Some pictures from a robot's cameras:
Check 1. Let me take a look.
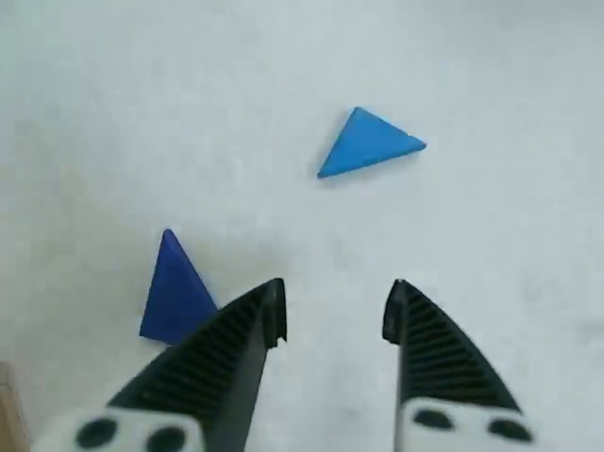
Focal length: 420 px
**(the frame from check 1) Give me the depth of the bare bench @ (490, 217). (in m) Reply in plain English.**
About 0.180 meters from the camera.

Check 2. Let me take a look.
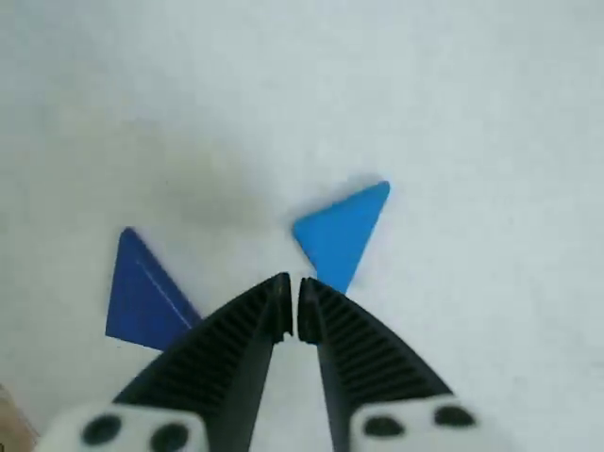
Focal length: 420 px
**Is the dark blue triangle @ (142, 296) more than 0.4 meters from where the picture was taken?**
No

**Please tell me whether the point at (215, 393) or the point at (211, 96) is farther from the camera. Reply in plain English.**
The point at (211, 96) is more distant.

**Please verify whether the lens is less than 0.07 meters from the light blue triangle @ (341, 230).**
No

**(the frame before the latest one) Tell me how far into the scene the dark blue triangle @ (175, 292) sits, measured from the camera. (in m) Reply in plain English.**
It's roughly 0.185 meters from the lens.

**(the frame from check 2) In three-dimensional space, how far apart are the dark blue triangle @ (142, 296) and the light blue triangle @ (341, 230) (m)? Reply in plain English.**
I'd say 0.075 meters.

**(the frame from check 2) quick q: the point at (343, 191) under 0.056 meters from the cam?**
No

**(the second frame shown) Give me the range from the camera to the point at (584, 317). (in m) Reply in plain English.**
Roughly 0.153 meters from the viewpoint.

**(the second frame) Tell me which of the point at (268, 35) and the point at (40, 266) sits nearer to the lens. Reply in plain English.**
Going with the point at (268, 35).

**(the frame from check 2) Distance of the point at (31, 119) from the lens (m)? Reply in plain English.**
Approximately 0.131 meters.

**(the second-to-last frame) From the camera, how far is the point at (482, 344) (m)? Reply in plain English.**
Roughly 0.181 meters from the viewpoint.

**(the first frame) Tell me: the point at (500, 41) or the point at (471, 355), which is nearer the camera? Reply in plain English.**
The point at (471, 355), by the look of it.

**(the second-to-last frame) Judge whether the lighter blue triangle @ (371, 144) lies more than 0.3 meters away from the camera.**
No

